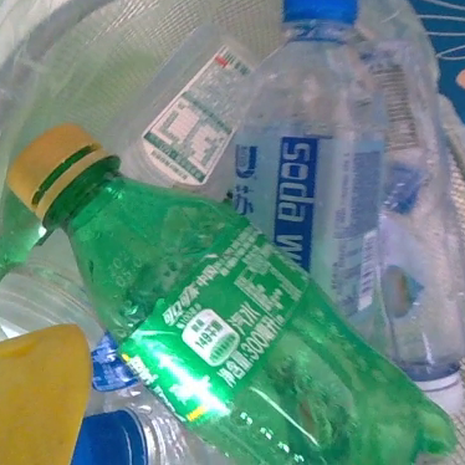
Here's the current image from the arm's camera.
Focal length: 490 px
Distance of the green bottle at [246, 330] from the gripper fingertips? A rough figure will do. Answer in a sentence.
The separation between the fingertips and the green bottle at [246, 330] measures 0.04 meters.
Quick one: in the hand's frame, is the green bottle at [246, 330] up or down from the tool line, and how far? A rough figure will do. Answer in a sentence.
The TCP, moving up or down in the gripper's frame to center on the green bottle at [246, 330], needs to go 0.03 meters down.
